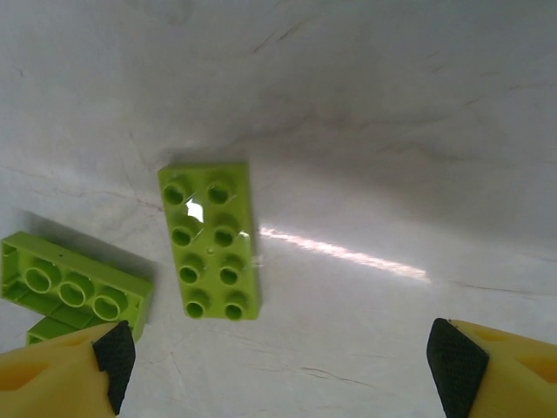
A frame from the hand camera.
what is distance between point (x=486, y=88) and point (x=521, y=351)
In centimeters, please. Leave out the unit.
7.6

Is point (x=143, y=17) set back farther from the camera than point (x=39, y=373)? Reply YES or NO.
YES

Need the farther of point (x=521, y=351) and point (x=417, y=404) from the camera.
point (x=417, y=404)

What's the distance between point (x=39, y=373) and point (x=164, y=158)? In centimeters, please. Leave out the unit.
8.1

